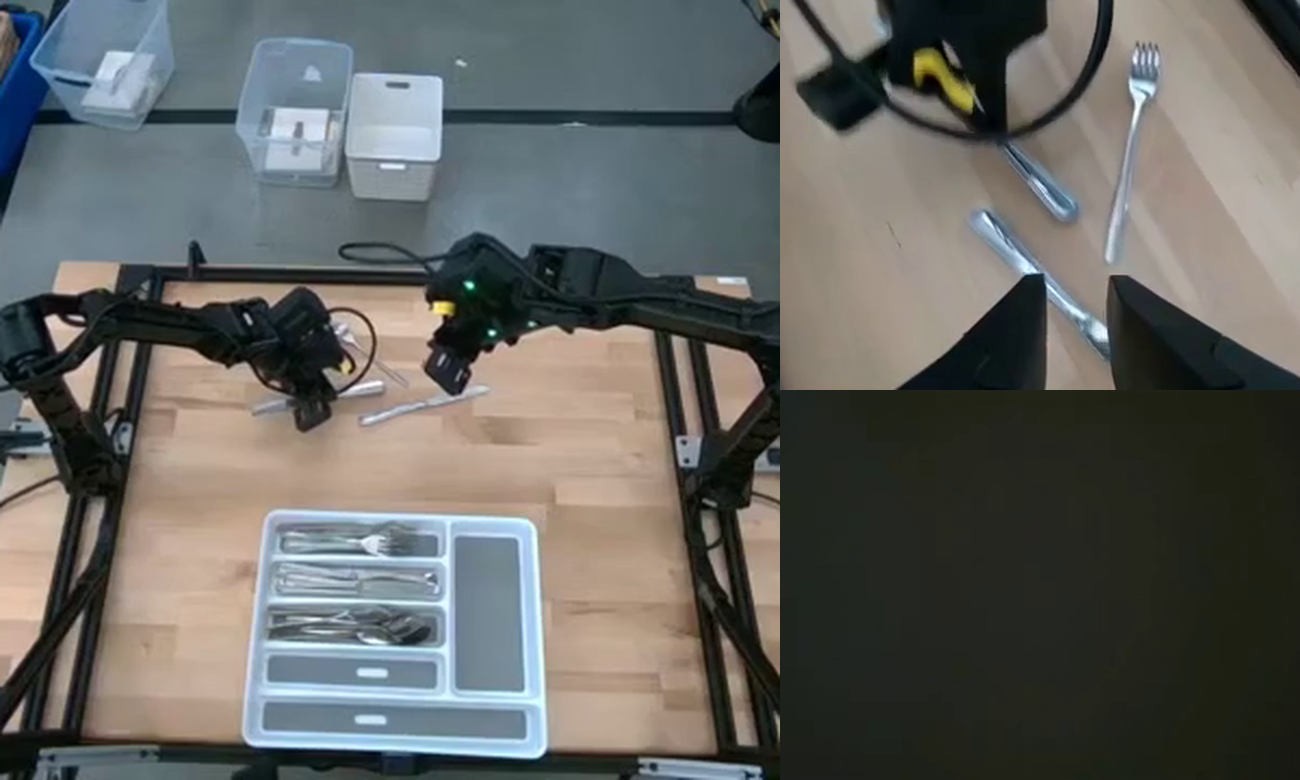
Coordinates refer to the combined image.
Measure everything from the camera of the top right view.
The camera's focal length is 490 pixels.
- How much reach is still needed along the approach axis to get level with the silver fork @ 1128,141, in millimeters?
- About 256 mm.
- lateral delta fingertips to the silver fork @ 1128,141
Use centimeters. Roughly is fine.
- About 6 cm to the right, I think.
